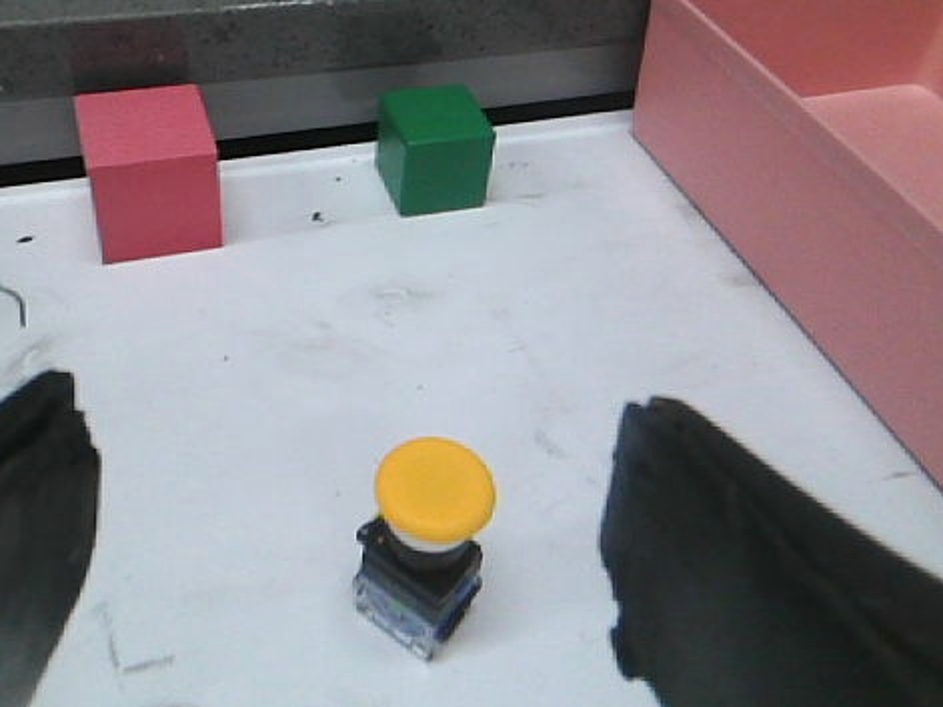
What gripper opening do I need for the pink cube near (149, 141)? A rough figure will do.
56mm
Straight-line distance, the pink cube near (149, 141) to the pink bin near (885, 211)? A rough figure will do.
317mm
